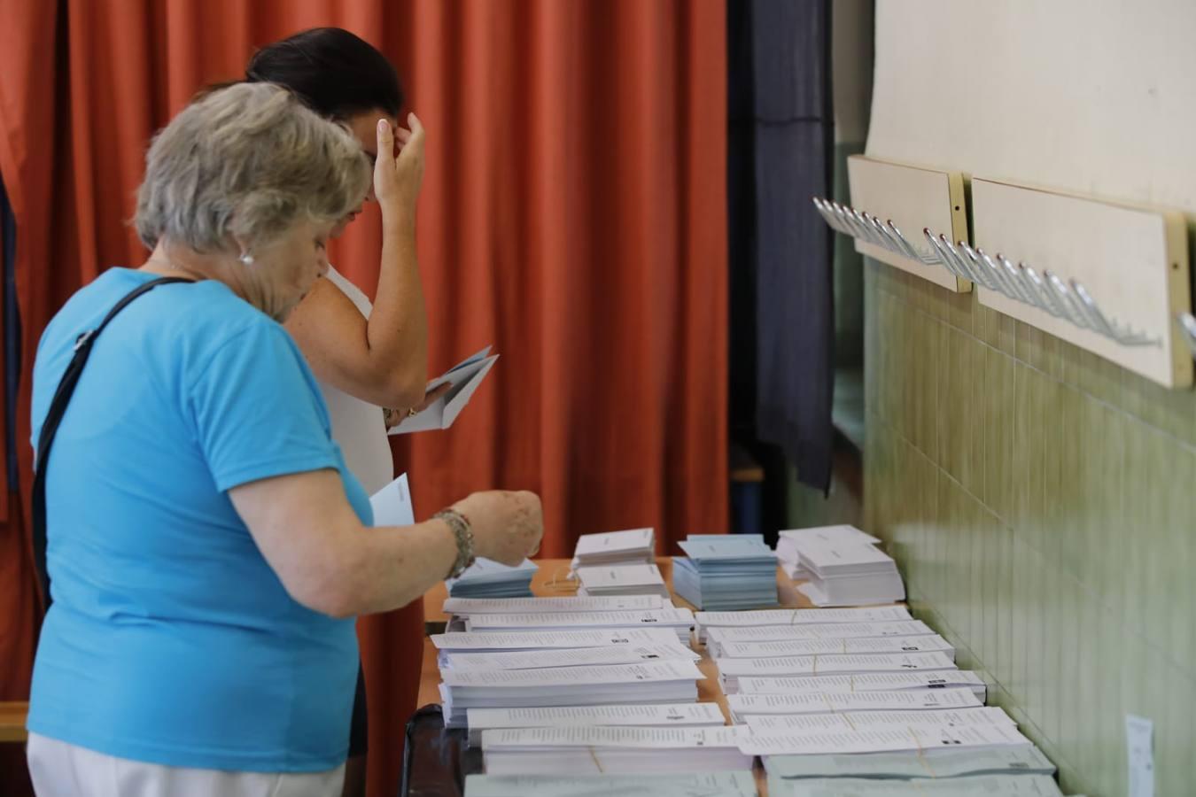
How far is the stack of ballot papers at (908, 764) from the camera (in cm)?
428.2
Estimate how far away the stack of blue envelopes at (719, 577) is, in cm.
481.5
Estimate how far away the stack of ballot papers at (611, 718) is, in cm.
440.0
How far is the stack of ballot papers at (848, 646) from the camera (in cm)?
461.2
